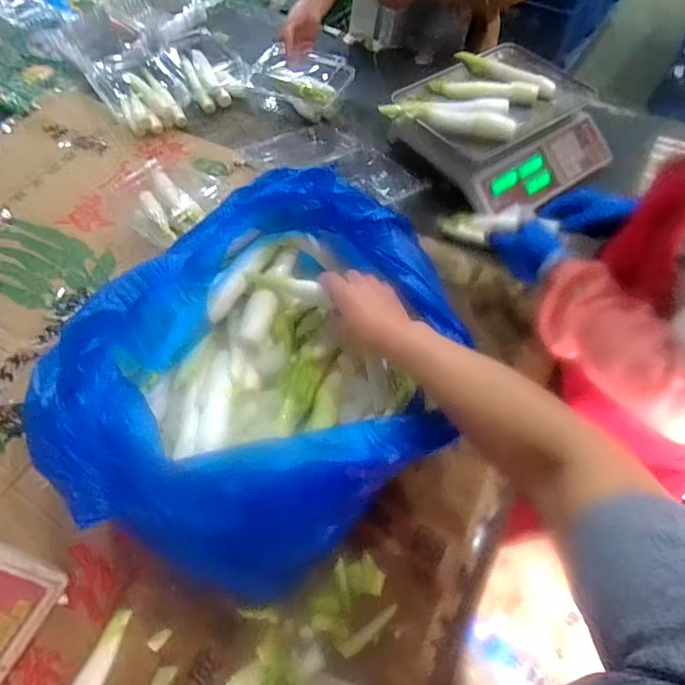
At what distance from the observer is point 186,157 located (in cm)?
92.3

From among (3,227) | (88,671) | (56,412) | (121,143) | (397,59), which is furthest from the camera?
(397,59)

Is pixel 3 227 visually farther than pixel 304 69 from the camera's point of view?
No

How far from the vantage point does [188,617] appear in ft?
1.696

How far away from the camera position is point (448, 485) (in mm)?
596

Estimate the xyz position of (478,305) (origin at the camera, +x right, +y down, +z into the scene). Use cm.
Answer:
(21.8, -5.9, 74.5)

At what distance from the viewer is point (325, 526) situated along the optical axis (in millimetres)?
448

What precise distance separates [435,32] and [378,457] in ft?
3.680

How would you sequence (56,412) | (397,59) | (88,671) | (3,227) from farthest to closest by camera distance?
1. (397,59)
2. (3,227)
3. (88,671)
4. (56,412)

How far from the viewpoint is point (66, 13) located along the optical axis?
112.9 centimetres

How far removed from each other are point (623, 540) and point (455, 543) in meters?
0.325

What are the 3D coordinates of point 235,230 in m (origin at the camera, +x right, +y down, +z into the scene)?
(-0.130, -0.136, 0.563)

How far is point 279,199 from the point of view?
0.563 meters

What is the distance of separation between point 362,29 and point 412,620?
1.237 metres

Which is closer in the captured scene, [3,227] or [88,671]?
[88,671]

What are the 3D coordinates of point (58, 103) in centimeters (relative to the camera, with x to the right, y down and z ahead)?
(-61.5, -51.8, 100.7)

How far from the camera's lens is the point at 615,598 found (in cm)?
25.5

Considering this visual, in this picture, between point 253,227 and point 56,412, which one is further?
point 253,227

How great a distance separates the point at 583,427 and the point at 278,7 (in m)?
1.340

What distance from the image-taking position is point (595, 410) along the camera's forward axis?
639mm

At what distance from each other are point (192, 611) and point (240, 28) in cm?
130.6

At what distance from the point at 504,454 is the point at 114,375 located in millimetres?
355

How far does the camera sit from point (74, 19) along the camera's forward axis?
43.75 inches
